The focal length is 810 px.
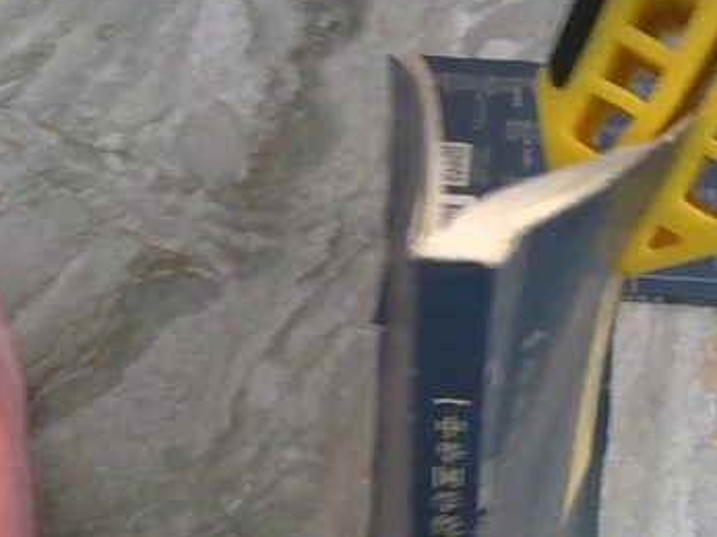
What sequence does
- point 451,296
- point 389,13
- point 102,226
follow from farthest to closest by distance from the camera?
1. point 389,13
2. point 102,226
3. point 451,296

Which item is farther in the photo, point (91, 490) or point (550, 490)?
point (91, 490)

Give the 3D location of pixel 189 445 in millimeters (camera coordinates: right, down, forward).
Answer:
(-74, 78, 362)

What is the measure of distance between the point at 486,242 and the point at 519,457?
0.042 metres

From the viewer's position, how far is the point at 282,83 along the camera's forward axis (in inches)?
18.60

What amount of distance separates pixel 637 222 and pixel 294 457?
9.26 inches

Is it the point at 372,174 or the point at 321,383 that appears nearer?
the point at 321,383

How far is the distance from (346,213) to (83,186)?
0.468 feet

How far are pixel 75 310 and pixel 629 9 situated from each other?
0.327 meters

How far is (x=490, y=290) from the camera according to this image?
0.080m

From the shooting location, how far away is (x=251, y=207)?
16.84 inches

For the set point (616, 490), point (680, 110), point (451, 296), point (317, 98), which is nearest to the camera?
point (451, 296)

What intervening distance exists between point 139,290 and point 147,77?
14.5 cm

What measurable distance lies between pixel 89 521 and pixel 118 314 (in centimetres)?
10.0

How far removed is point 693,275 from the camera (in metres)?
0.372

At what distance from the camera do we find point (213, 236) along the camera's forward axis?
1.379ft

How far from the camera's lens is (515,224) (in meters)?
0.088

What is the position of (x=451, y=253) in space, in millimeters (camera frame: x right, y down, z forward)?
(9, -1, 79)

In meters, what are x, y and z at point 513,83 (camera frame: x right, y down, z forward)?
(0.083, -0.099, 0.432)

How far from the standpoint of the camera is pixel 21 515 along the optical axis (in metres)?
0.310

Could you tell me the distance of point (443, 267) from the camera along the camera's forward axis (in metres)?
0.079

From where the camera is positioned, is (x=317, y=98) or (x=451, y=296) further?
(x=317, y=98)

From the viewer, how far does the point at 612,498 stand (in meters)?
0.328
